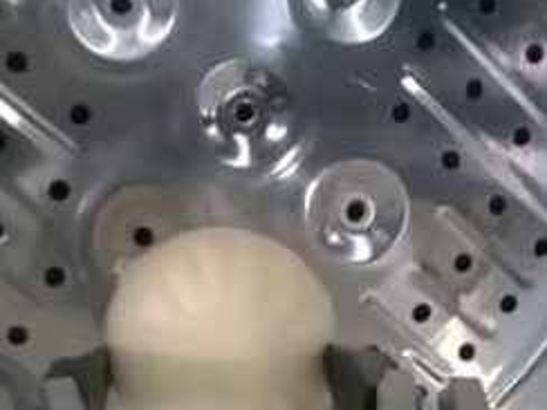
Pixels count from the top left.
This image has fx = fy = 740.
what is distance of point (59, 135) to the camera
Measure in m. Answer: Along the camera's viewing axis, point (59, 135) is 0.225 m out.
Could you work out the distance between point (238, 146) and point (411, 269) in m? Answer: A string stretched from point (238, 146) to point (411, 269) would measure 0.076 m.
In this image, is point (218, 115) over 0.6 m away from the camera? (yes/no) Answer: No
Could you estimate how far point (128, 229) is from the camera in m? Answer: Along the camera's viewing axis, point (128, 229) is 0.237 m out.
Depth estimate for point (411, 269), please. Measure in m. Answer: Point (411, 269) is at a depth of 0.264 m.
